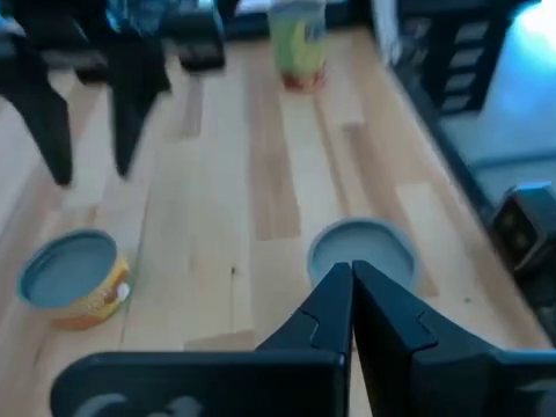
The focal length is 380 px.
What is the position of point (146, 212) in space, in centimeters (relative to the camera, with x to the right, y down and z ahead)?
(-11.4, 0.4, 34.1)

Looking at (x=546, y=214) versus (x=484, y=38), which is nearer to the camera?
(x=546, y=214)

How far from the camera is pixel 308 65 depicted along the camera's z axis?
1.386 feet

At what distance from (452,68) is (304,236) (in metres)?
0.47

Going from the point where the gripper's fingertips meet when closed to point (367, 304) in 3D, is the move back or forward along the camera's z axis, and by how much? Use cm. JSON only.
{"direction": "back", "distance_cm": 2.6}

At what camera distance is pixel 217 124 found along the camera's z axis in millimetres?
420

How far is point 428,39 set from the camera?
563 millimetres

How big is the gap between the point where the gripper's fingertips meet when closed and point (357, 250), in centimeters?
12.1

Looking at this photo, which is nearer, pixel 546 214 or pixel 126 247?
pixel 546 214

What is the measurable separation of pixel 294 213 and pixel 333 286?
0.23 metres

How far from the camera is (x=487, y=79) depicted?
0.61 metres

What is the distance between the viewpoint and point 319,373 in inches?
1.38

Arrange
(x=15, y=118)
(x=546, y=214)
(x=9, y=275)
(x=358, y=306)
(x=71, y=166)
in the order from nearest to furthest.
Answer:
(x=358, y=306) < (x=546, y=214) < (x=71, y=166) < (x=9, y=275) < (x=15, y=118)

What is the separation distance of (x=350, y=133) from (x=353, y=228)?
177mm

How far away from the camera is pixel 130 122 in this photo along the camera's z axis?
9.63 inches

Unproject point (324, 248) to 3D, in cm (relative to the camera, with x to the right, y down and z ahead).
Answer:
(2.9, 2.4, 22.6)

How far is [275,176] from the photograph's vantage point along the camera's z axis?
1.156 ft

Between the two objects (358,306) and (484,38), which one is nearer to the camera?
(358,306)

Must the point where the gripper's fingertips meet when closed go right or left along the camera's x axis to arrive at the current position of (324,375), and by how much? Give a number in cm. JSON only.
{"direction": "left", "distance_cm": 1.6}

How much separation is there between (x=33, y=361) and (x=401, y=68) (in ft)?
1.52

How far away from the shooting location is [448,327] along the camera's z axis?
0.06m

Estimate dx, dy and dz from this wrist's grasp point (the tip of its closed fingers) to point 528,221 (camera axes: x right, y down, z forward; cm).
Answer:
(13.8, -1.2, 11.4)

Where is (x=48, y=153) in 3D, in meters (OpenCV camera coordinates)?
(-0.134, -0.032, 0.233)

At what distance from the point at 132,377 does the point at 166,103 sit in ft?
1.51

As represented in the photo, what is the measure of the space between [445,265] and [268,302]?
0.13 m

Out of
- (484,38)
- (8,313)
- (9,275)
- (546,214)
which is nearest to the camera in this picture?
(546,214)

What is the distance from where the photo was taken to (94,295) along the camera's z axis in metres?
0.26
